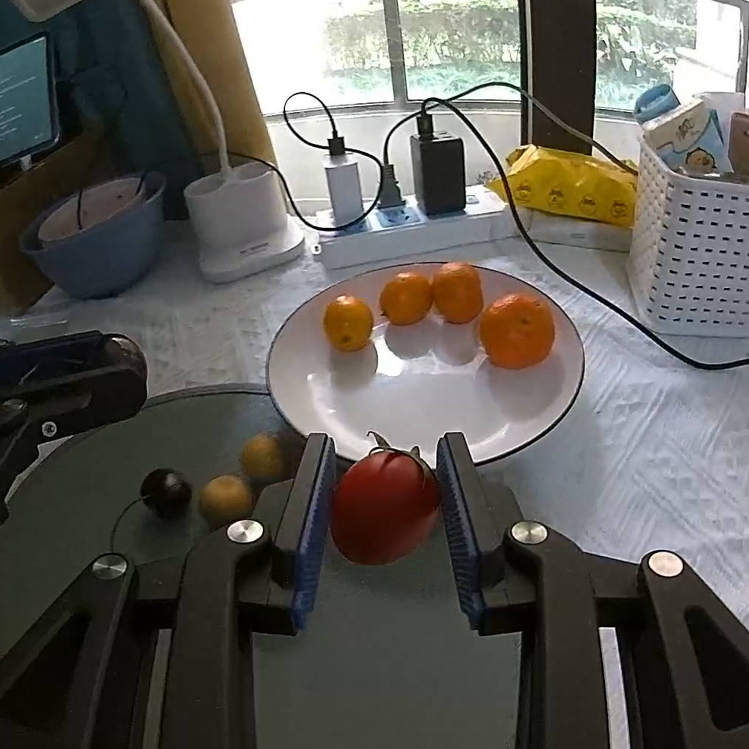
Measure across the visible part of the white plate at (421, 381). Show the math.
Actual size ≈ 17.6 cm
Opposite edges: (267, 363), (583, 363)
Size in the image = 583 - 267 = 316 px
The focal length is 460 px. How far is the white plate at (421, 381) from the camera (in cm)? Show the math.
Depth = focal length × actual size / size in the image = 460 × 17.6 / 316 = 25.6 cm
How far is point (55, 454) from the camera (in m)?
0.24
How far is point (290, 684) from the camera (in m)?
0.14
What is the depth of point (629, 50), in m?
1.47
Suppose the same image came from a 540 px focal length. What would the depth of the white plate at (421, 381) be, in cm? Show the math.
Depth = focal length × actual size / size in the image = 540 × 17.6 / 316 = 30.1 cm
